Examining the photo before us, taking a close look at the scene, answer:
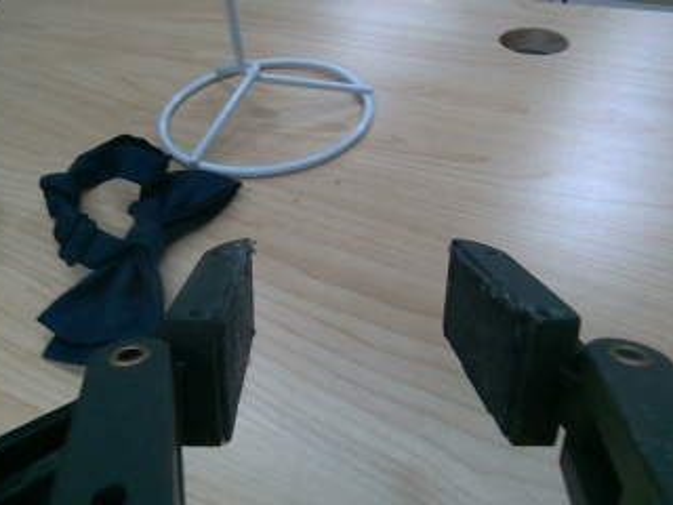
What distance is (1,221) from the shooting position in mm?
232

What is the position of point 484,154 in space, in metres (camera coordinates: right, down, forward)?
(0.081, -0.054, 0.255)

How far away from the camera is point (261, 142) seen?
272 mm

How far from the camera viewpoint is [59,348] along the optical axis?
6.82 inches

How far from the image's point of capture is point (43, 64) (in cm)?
36.2

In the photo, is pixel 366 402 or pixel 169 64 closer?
pixel 366 402

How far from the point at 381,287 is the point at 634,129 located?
187 millimetres

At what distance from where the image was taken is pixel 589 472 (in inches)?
2.69

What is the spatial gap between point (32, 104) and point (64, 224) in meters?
0.18

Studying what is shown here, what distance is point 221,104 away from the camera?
0.30 meters

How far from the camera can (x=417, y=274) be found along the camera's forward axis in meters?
0.20

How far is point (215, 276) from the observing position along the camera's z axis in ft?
0.28

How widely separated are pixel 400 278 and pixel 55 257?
0.16m

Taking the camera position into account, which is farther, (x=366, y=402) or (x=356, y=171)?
(x=356, y=171)

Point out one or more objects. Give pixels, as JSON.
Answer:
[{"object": "dark blue bow tie", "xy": [131, 253]}]

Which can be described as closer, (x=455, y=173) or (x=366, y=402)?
(x=366, y=402)

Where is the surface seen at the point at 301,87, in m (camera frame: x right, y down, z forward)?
(-0.024, -0.114, 0.313)

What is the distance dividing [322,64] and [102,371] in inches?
11.97
